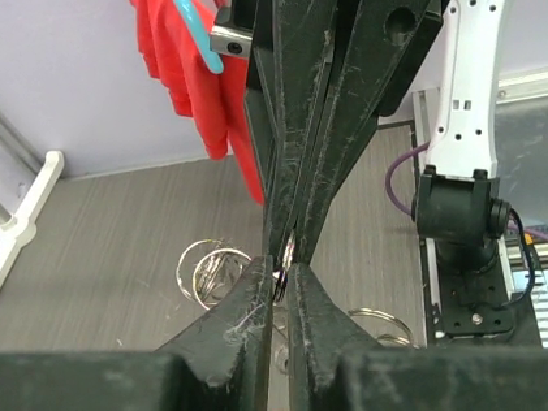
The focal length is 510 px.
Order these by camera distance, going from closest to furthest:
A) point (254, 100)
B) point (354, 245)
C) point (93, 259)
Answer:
point (254, 100) → point (354, 245) → point (93, 259)

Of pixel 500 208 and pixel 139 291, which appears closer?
pixel 500 208

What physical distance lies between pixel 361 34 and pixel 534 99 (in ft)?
2.196

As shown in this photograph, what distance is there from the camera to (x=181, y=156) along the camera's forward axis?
0.911 metres

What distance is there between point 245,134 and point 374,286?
24.6cm

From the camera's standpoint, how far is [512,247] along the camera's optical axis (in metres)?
0.570

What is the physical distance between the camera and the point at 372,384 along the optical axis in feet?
0.131

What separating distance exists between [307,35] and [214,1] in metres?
0.400

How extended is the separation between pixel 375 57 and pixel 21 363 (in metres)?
0.124

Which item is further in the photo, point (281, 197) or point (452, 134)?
point (452, 134)

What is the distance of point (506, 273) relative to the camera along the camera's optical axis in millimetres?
552

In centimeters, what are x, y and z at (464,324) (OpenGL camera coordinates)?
(20.0, -12.5, -53.0)

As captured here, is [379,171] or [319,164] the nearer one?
[319,164]

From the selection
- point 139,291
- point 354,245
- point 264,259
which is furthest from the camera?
point 139,291

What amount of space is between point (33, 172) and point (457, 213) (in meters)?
0.829

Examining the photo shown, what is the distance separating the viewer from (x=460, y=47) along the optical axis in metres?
0.456

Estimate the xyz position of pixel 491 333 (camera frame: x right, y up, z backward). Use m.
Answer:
(0.224, -0.132, -0.516)

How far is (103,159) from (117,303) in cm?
36.5

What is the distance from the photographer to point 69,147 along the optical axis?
3.195 feet

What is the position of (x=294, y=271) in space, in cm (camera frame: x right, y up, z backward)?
(0.5, -1.7, -13.0)

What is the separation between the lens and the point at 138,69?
32.01 inches

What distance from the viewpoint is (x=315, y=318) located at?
0.097m

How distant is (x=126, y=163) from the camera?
0.986m
